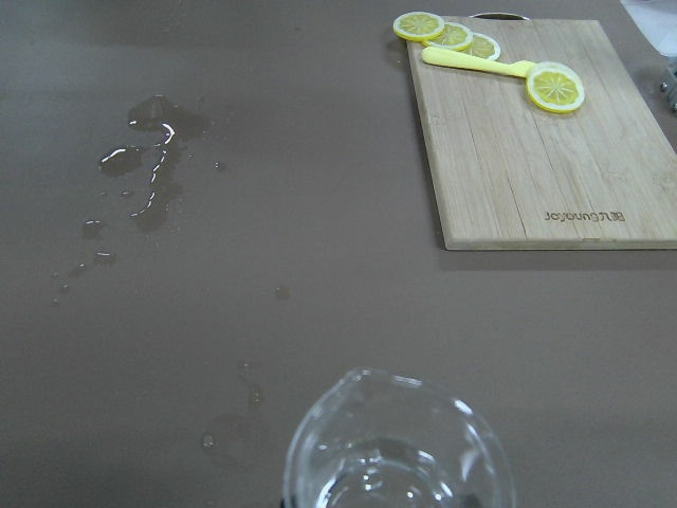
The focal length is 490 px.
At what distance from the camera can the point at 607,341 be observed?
0.371 m

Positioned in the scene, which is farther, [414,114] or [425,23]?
[425,23]

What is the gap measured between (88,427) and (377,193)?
0.288m

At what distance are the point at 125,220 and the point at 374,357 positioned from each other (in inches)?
9.34

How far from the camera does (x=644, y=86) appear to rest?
0.545 m

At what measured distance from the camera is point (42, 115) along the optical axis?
1.564ft

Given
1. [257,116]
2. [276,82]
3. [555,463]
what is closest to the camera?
[555,463]

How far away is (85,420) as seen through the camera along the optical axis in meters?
0.319

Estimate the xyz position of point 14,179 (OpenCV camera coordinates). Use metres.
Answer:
(-0.287, -0.064, 0.430)

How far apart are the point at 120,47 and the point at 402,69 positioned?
0.317 m

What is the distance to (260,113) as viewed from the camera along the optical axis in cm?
49.6

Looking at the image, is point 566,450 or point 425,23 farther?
point 425,23

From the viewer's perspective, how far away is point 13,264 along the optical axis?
0.382 meters

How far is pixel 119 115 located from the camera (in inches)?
19.01

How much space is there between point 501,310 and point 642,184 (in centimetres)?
19.2

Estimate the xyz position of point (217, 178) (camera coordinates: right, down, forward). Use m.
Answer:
(-0.111, -0.067, 0.443)

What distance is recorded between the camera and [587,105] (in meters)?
0.502

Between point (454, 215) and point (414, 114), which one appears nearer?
point (454, 215)

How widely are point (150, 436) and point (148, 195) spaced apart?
0.208m

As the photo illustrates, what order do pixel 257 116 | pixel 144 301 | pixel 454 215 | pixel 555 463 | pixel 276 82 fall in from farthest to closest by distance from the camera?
pixel 276 82 > pixel 257 116 > pixel 454 215 > pixel 144 301 > pixel 555 463

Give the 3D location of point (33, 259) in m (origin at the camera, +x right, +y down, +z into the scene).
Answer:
(-0.242, 0.006, 0.385)

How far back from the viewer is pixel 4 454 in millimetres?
305

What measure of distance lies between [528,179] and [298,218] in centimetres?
20.8
